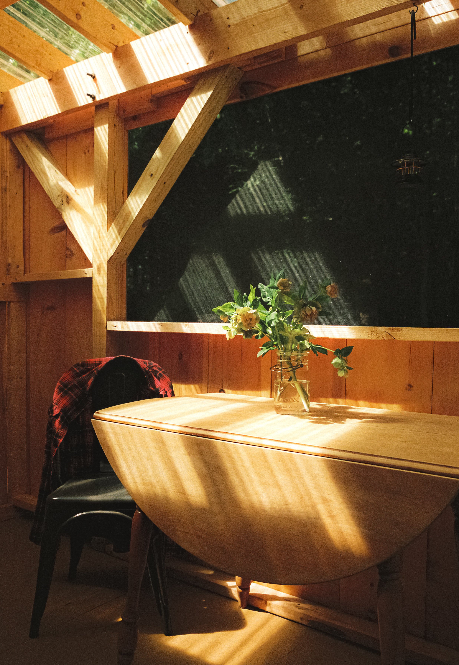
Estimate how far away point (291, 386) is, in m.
1.55
